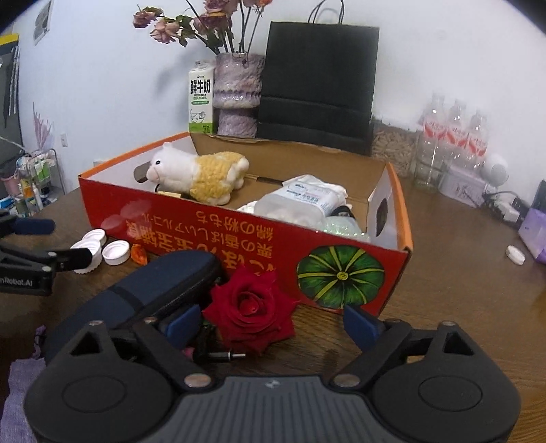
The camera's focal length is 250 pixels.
> What depth would a depth sensor at the camera report for the spot at pixel (239, 364)?
a. 9.8 in
b. 3.7 in
c. 15.9 in
d. 6.0 in
d
> How far is the spot at pixel (266, 31) from me, looking through this camera?
a. 32.4 in
b. 53.0 in
c. 19.9 in
d. 12.2 in
c
> From the camera, how far is the spot at pixel (136, 102)?
a. 64.4 in
b. 14.3 in
c. 30.4 in
c
